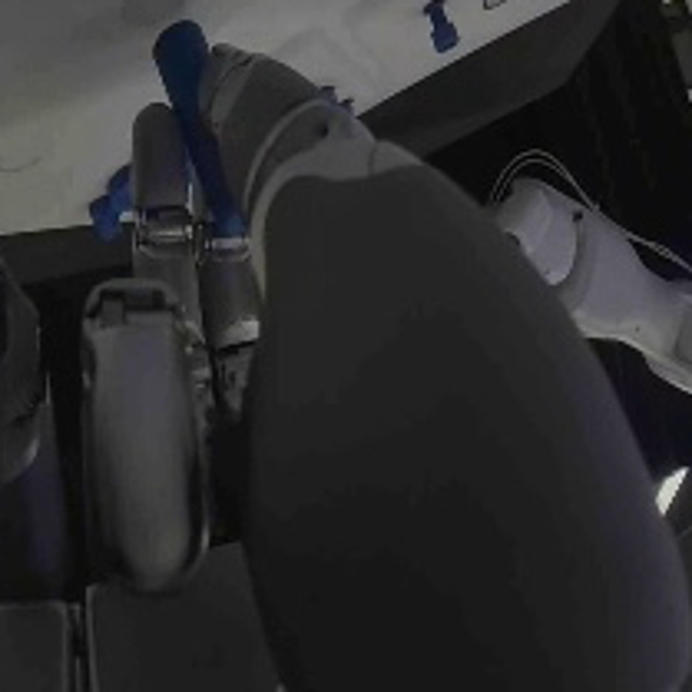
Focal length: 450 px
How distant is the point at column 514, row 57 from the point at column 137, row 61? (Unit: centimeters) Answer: ~37.8 cm.
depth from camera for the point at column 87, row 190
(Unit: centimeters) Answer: ~22.5 cm.
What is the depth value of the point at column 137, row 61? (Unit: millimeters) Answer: ~128 mm.
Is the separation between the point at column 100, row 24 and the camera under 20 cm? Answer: Yep.
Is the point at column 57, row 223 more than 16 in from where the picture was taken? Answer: Nope.
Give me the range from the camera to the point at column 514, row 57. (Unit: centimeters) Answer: ~38.0 cm.
